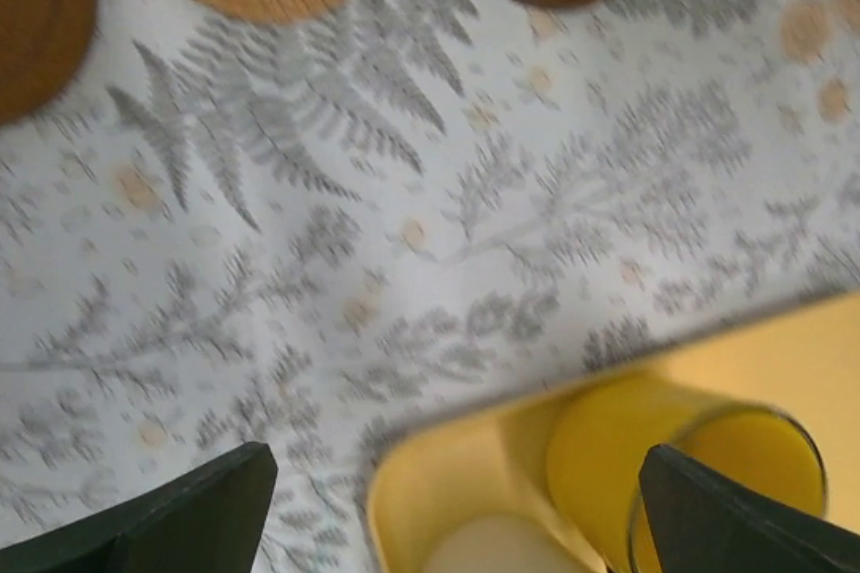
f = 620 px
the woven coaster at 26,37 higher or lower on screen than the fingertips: Higher
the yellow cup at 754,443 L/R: Right
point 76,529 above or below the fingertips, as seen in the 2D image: Below
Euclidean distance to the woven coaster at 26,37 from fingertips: 8.2 inches
